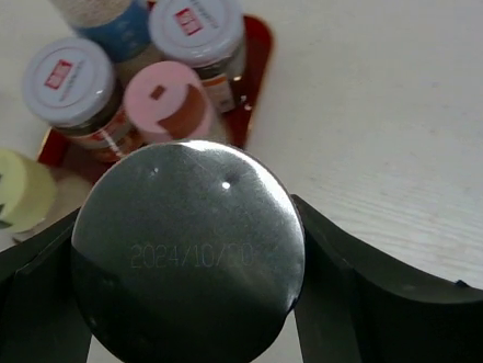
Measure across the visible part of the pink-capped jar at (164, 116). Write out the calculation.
Real size ≈ 4.6 cm
Endpoints: (138, 131), (207, 94)
Apparent size = √((207 − 138)² + (131 − 94)²) = 78 px
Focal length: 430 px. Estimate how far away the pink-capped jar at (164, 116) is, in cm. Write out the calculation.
Depth = focal length × real size ÷ apparent size = 430 × 4.6 ÷ 78 = 25.4 cm
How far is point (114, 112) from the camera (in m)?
0.297
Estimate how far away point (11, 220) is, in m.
0.250
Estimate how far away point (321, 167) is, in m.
0.334
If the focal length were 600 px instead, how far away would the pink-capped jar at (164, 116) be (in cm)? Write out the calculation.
Depth = focal length × real size ÷ apparent size = 600 × 4.6 ÷ 78 = 35.4 cm
